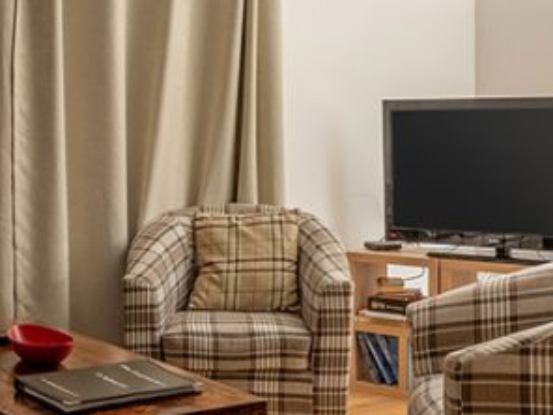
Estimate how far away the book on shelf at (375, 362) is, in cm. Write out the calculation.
Edges: (377, 334), (377, 385)
Actual size ≈ 20.6 cm
Size in the image = 385 − 334 = 51 px
Focal length ≈ 1170 px
Depth = focal length × actual size / size in the image = 1170 × 20.6 / 51 = 472.6 cm
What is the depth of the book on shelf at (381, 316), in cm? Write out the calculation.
Edges: (356, 316), (407, 319)
Actual size ≈ 20.2 cm
Size in the image = √((407 − 356)² + (319 − 316)²) = 51 px
Depth = focal length × actual size / size in the image = 1170 × 20.2 / 51 = 463.4 cm
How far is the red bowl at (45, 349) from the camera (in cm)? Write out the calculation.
Edges: (8, 344), (74, 344)
Actual size ≈ 15.7 cm
Size in the image = 74 − 8 = 66 px
Depth = focal length × actual size / size in the image = 1170 × 15.7 / 66 = 278.3 cm
